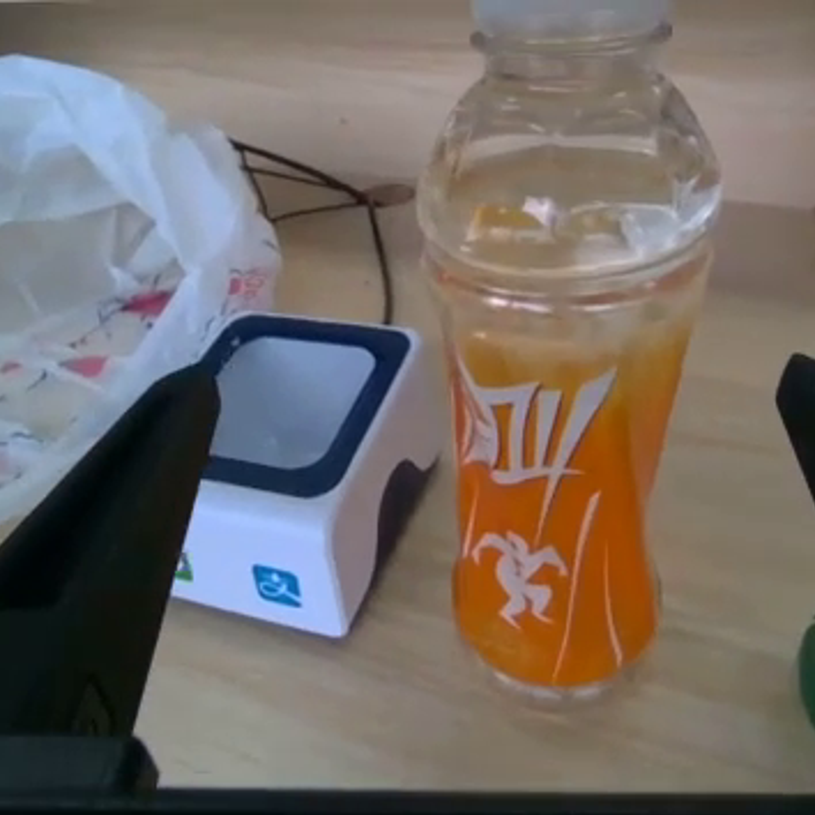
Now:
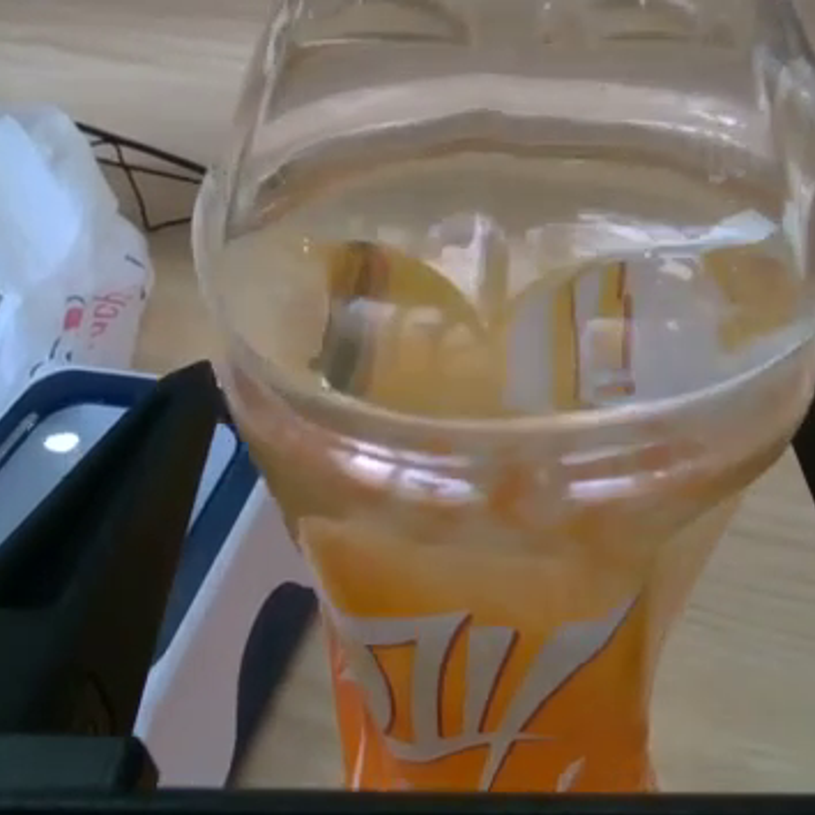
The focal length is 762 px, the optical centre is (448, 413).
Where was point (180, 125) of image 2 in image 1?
[292, 133]
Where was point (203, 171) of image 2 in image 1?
[311, 171]
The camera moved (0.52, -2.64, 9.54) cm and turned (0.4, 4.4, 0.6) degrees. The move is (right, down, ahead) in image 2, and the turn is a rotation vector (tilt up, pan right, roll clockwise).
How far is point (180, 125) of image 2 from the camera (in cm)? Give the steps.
Same point in image 1: (292, 133)
Lens distortion: small
With the camera's turn undone = (292, 133) rotated by (-0.4, -4.4, -0.6) degrees = (227, 136)
Shift in x = 227 - 180 = 47 px
Pixels from centre = 227 - 448 = -221 px
Depth = (focal length * move right - pixels from centre * move ahead) / shift = (762 * 0.52 - (-221) * 9.54) / 47 = (396.24 - (-2108.34)) / 47 = 2504.58 / 47 = 53.3 cm
